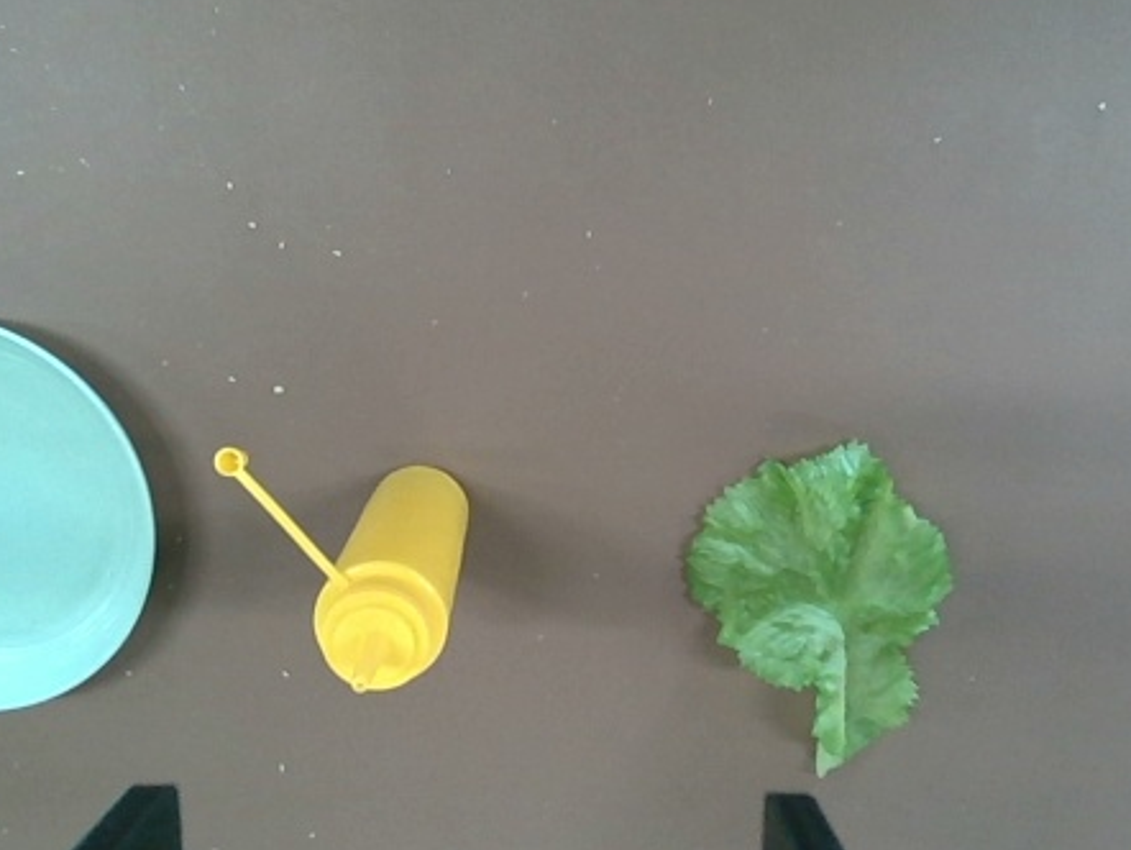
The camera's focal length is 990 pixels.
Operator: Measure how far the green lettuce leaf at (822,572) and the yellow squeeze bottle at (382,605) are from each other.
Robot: 237 mm
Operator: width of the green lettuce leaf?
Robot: 112 mm
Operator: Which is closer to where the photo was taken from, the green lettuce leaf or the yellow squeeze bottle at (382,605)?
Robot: the yellow squeeze bottle
